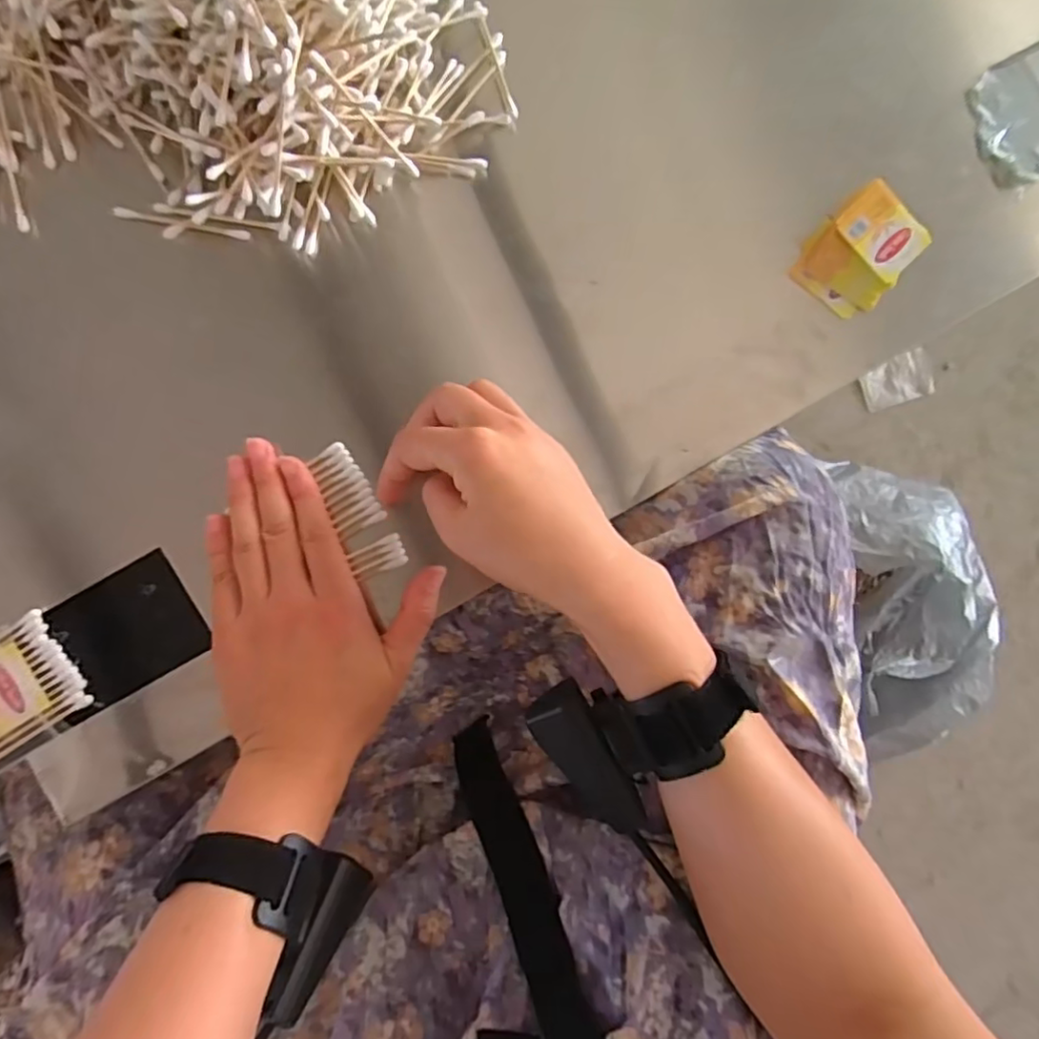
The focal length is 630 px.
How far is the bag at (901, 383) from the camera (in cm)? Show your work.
Opposite edges: (859, 392), (932, 367)
True size ≈ 10.7 cm
Size in pixels = √((932 − 859)² + (392 − 367)²) = 77 px
Distance from the camera = focal length × true size ÷ size in pixels = 630 × 10.7 ÷ 77 = 87.5 cm
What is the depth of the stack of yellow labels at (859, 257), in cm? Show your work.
Opposite edges: (904, 204), (814, 298)
True size ≈ 7.5 cm
Size in pixels = √((904 − 814)² + (298 − 204)²) = 130 px
Distance from the camera = focal length × true size ÷ size in pixels = 630 × 7.5 ÷ 130 = 36.3 cm
